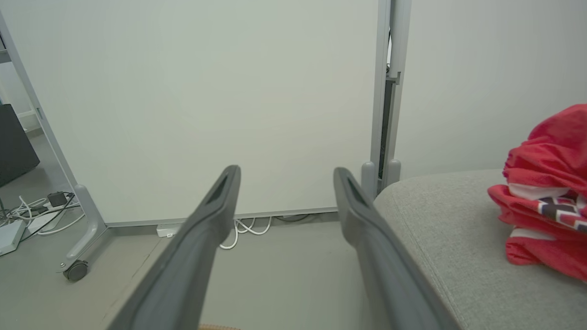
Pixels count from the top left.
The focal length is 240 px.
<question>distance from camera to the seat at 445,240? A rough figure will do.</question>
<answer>30 cm.</answer>
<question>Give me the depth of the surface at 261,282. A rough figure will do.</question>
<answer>66 cm.</answer>
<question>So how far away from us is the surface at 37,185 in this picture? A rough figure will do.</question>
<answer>141 cm.</answer>
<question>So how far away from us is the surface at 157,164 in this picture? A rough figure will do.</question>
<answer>73 cm.</answer>
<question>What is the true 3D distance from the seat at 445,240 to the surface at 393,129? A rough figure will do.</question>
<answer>45 cm.</answer>
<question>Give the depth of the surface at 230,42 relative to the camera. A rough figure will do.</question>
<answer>58 cm.</answer>
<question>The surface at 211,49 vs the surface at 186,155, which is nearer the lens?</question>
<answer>The surface at 211,49.</answer>
